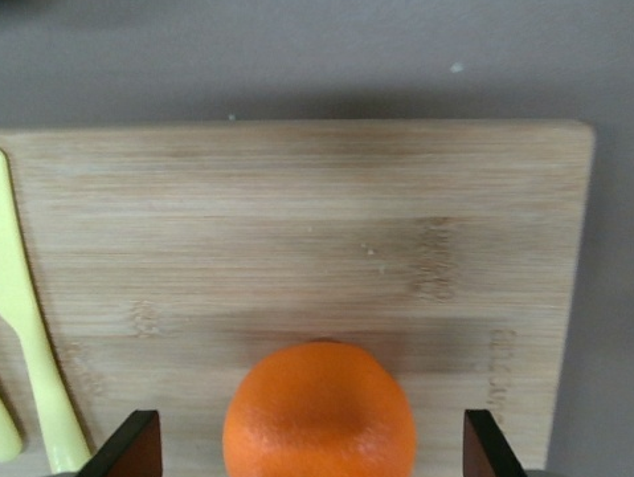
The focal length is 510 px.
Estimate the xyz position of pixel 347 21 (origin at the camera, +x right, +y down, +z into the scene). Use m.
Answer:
(0.011, -0.078, 0.182)

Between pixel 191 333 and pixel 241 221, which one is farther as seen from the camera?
pixel 191 333

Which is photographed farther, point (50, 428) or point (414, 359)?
point (50, 428)

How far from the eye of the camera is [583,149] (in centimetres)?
18.1

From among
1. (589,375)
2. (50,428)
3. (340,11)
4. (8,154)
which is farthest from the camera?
(50,428)

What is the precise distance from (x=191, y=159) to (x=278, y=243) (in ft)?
0.153

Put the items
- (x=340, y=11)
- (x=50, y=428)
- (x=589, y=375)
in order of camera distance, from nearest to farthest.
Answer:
(x=340, y=11) → (x=589, y=375) → (x=50, y=428)

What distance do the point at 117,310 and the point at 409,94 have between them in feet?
0.499

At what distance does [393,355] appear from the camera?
0.222 metres

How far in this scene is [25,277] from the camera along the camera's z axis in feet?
0.728

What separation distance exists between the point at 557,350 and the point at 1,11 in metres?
0.256

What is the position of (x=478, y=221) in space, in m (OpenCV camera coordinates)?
(0.063, -0.006, 0.195)

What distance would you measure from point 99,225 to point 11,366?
0.286 feet

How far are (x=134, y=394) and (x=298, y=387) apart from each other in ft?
0.318

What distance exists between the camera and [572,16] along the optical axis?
17.3cm

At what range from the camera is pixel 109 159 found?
202 millimetres

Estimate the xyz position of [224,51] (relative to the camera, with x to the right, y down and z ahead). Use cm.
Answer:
(-3.4, -6.9, 19.0)

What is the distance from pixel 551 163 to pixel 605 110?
2.9 centimetres

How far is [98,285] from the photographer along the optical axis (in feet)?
0.730

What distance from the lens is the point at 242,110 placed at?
198 millimetres

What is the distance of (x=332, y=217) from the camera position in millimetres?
201

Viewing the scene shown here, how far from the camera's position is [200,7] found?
185 millimetres

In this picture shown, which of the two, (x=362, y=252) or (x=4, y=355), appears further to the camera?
(x=4, y=355)
